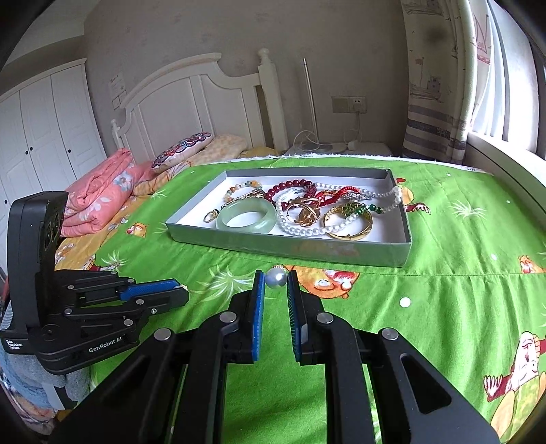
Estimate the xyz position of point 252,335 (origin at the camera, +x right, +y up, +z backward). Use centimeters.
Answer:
(-0.8, -4.0, -6.9)

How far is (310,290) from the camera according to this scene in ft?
0.582

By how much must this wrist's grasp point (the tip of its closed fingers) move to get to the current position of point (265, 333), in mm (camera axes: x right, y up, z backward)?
(-8, -48, -22)

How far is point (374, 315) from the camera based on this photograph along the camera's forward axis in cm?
14.3

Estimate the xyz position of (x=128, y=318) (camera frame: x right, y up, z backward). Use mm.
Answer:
(-103, -65, -112)

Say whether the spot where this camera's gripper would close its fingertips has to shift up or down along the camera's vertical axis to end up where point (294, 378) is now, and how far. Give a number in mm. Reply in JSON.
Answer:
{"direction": "down", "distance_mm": 69}

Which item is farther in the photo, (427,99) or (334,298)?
(427,99)

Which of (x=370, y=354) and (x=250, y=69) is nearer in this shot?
(x=370, y=354)

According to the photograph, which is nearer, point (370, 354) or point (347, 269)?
point (370, 354)

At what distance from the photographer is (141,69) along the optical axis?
1.008 metres

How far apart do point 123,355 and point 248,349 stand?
17.6cm

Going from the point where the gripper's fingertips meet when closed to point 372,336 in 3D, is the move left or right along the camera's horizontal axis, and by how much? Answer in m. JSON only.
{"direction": "right", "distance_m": 0.038}

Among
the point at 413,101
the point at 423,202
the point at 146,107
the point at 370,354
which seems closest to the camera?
the point at 370,354

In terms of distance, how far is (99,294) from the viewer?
5.29 inches

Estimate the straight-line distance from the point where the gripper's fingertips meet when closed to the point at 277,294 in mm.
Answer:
57

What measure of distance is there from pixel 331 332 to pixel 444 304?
140mm

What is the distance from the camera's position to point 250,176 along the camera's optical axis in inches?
14.45

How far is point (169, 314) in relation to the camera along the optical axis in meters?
0.176

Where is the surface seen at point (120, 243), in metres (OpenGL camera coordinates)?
(-0.269, -0.031, -0.297)

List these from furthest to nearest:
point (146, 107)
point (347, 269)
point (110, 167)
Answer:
point (146, 107)
point (110, 167)
point (347, 269)

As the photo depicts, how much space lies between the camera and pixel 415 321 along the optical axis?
12.7cm

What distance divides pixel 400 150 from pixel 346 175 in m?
0.879

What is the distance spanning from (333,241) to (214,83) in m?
1.187

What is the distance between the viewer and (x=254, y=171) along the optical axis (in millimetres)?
361

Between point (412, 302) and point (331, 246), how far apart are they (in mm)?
90

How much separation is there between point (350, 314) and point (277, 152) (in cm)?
101.2

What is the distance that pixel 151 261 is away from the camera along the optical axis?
249 mm
